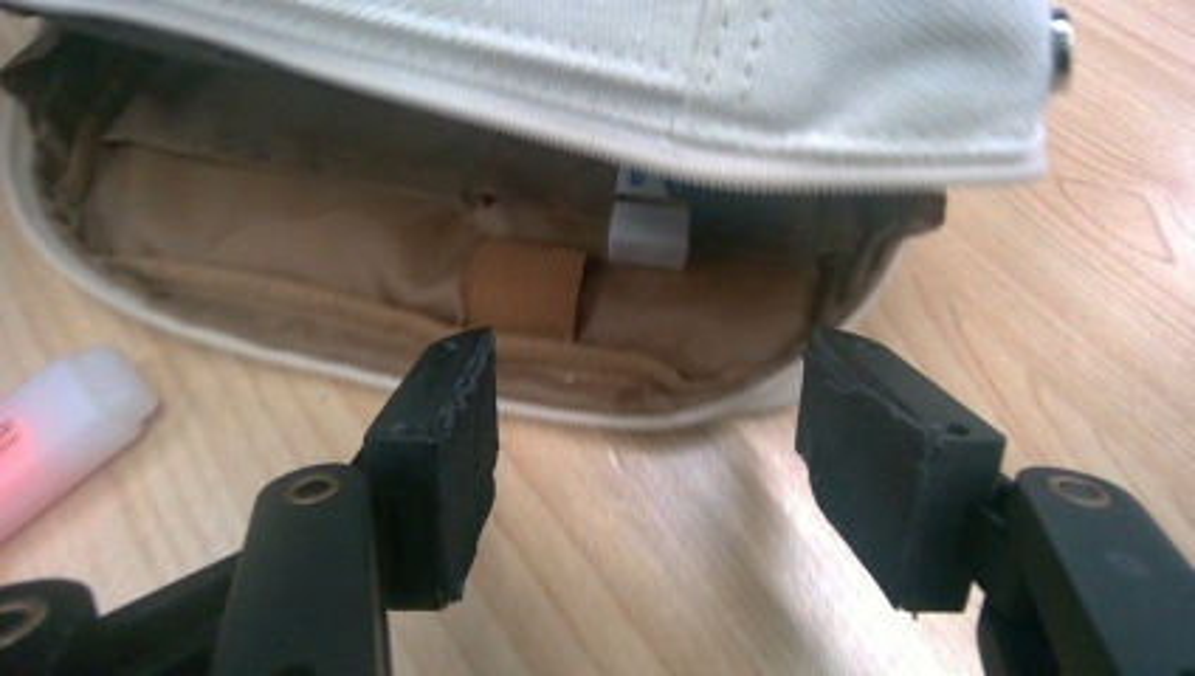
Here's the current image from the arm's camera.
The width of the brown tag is 2.5 cm.
